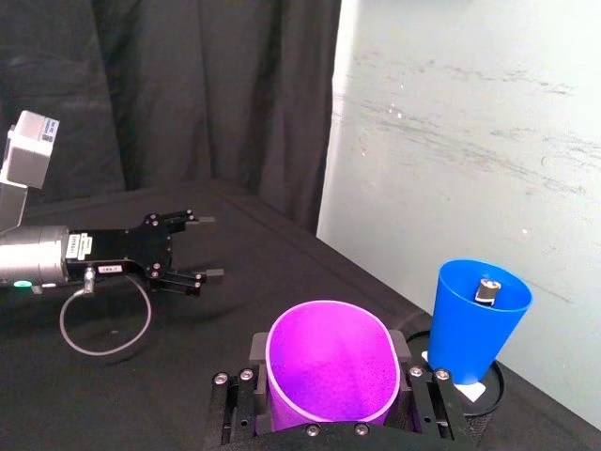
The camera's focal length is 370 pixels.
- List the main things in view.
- Two cups, a robot arm, grippers, a black curtain, a pale wall
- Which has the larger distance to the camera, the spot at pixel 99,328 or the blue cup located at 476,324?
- the spot at pixel 99,328
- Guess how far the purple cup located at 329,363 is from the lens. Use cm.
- 16.7 centimeters
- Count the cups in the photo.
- Two cups
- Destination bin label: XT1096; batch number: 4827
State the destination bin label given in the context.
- The destination bin label is XT1096.
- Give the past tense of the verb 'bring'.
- Brought
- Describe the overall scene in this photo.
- A gripper at the bottom of the view holds a bright purple cup above a surface covered in black cloth. A blue cup with a small object in it stands on the right near a scuffed pale wall, and another robot arm with a black gripper reaches in from the left. A dark curtain hangs at the back.
